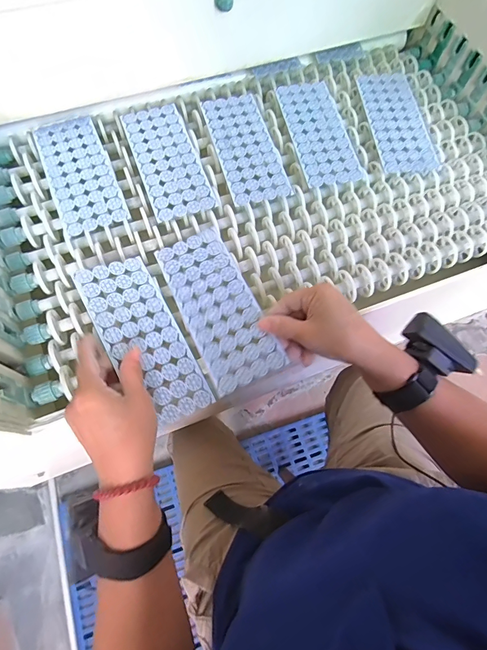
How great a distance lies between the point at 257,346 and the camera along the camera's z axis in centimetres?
39.1

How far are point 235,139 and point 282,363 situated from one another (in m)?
0.33

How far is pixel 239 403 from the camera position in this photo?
130.7 cm

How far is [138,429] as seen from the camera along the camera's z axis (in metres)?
0.32

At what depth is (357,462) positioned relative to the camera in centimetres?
56.9

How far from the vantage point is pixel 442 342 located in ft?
1.18

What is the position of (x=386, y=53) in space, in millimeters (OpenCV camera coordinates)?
(237, -449, 620)

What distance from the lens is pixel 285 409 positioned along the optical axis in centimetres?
133.7

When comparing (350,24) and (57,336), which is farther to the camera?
(350,24)

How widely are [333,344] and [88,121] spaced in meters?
0.46

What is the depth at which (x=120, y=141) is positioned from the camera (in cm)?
52.4

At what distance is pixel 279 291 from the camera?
45.5 cm

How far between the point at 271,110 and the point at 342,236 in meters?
0.24

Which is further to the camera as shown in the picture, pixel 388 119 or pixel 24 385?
pixel 388 119

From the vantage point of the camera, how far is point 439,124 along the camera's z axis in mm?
564

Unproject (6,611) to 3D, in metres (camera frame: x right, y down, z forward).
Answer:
(-0.689, 0.833, 1.087)

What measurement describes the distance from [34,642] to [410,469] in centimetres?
123.7

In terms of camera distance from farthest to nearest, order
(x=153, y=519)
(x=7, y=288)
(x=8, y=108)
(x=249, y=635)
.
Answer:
(x=8, y=108), (x=7, y=288), (x=153, y=519), (x=249, y=635)

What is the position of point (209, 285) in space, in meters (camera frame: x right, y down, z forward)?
(-0.039, -0.045, 0.425)

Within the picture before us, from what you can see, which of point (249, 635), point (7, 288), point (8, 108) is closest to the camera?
point (249, 635)

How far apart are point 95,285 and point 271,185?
25.6cm

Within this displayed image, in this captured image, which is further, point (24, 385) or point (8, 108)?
point (8, 108)

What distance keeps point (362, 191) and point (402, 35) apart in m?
0.35
